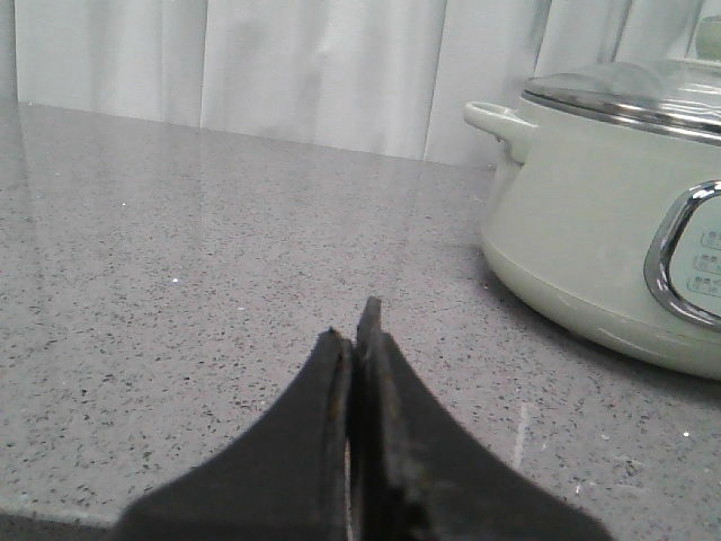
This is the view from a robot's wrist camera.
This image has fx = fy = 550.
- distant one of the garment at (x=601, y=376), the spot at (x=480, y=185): Not in the image.
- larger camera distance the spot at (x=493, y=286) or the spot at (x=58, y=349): The spot at (x=493, y=286).
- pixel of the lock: No lock visible.
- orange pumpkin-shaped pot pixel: Not visible.
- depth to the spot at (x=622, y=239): 28.8 cm.
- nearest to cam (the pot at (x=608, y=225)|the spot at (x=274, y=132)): The pot at (x=608, y=225).
